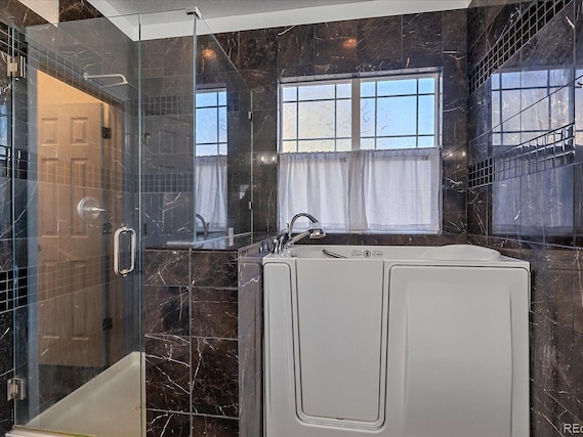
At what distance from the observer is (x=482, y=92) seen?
2.39 meters

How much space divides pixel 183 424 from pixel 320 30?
275 cm

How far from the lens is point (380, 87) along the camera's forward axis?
9.56ft

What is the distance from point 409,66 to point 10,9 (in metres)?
2.43

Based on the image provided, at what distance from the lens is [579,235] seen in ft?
4.54

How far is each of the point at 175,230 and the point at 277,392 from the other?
97cm

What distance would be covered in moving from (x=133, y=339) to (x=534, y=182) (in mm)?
2152

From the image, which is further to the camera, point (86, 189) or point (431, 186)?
point (431, 186)

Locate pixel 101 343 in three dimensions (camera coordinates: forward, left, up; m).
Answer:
(2.13, 1.06, -0.70)

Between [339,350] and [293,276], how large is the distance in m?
0.43

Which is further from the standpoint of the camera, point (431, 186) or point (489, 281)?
point (431, 186)

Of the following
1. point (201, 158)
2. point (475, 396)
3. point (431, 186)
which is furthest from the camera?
point (431, 186)

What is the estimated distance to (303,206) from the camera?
9.81ft

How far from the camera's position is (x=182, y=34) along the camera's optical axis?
6.37ft

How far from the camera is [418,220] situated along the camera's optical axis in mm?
2821

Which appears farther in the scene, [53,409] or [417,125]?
[417,125]

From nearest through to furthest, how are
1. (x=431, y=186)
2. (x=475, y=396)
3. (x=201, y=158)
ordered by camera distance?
(x=475, y=396) < (x=201, y=158) < (x=431, y=186)

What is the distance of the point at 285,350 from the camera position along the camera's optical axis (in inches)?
74.4

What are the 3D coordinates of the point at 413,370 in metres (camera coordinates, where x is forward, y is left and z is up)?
(1.78, -0.59, -0.73)

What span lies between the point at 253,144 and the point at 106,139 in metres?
1.20

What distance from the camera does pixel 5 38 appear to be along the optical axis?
1.86m

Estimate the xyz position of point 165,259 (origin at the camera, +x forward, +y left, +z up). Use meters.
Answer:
(1.63, 0.54, -0.18)

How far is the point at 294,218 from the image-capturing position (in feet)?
7.82
